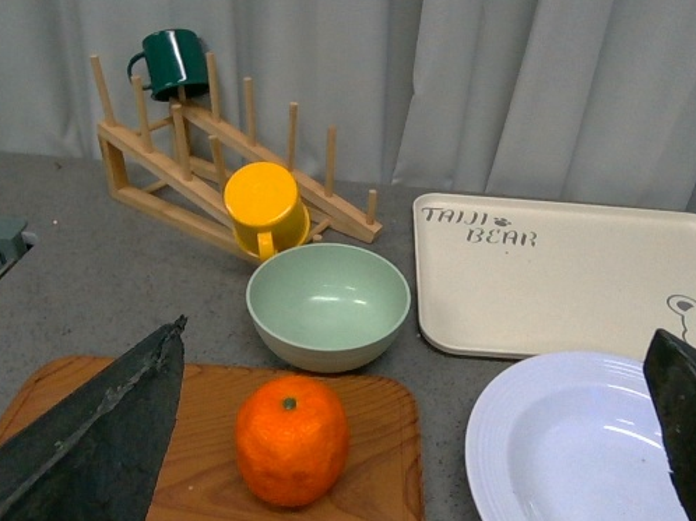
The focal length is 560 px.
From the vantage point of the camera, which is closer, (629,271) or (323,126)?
(629,271)

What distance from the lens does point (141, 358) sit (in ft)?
0.29

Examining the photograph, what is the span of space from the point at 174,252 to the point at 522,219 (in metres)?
0.42

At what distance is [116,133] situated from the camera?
621 mm

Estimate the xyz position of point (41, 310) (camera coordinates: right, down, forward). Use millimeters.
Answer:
(-284, 47, 521)

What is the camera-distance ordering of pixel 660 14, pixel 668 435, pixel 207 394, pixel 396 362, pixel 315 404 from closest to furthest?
pixel 668 435 → pixel 315 404 → pixel 207 394 → pixel 396 362 → pixel 660 14

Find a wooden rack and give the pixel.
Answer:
(213, 158)

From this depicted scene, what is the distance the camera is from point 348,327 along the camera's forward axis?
0.50 m

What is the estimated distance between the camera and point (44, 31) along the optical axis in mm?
688

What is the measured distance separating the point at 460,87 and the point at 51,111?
1.771 feet

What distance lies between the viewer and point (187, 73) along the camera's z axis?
661mm

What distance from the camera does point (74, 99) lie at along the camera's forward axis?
29.54 inches

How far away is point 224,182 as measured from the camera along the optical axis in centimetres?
64.3

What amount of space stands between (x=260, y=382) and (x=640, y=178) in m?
0.56

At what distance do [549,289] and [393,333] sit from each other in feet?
0.75

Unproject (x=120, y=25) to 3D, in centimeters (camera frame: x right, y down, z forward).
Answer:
(-27.6, -28.6, 67.2)

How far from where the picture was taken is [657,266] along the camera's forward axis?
2.063 feet

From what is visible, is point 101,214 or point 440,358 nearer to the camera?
point 440,358
